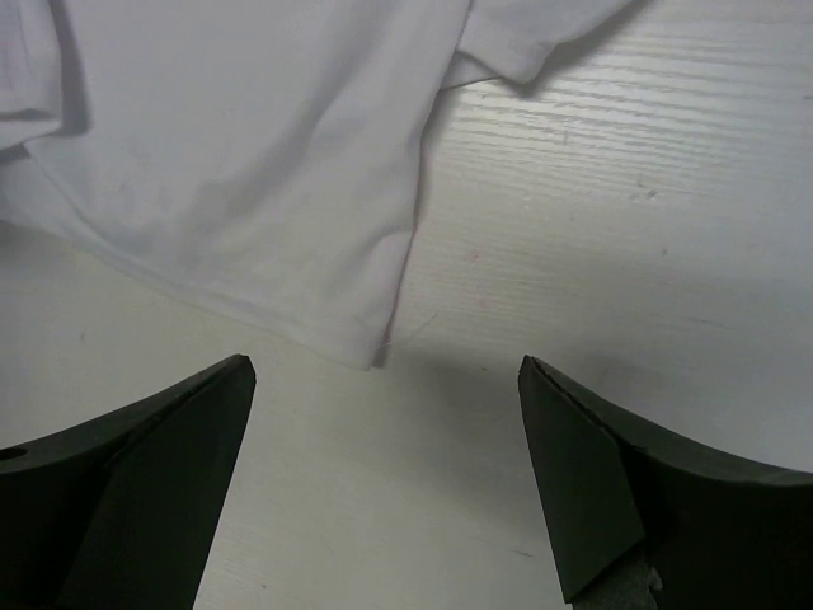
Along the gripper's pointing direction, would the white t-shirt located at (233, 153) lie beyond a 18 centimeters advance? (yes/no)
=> No.
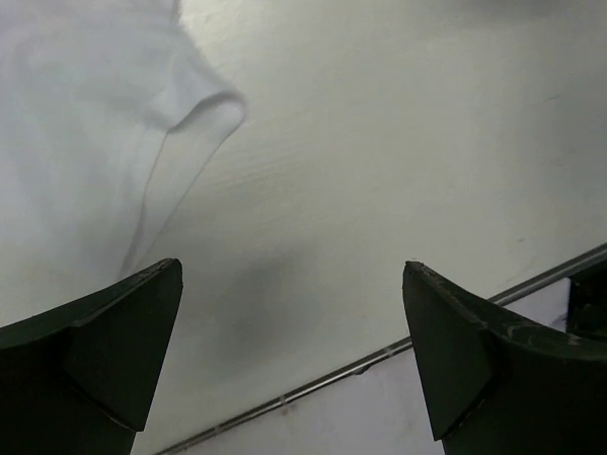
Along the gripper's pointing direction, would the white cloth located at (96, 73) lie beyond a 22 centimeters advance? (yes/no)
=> No.
